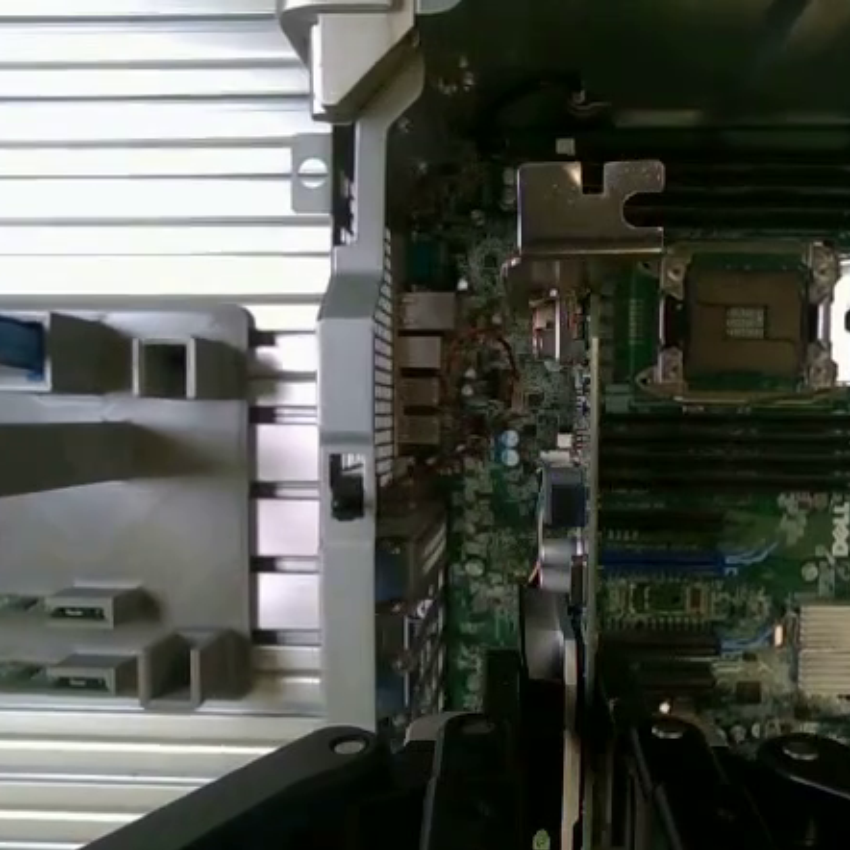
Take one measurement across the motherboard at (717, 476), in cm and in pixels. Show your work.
Physical span ≈ 27.7 cm
Edge pixels: (709, 731), (728, 160)
Apparent span = √((728 − 709)² + (731 − 160)²) = 571 px
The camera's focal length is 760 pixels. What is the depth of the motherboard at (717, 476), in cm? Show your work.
Depth = focal length × physical span / apparent span = 760 × 27.7 / 571 = 36.9 cm
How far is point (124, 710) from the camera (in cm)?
40.8
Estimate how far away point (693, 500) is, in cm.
36.8
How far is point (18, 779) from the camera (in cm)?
41.3
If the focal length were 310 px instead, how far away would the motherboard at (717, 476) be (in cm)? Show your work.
Depth = focal length × physical span / apparent span = 310 × 27.7 / 571 = 15.0 cm
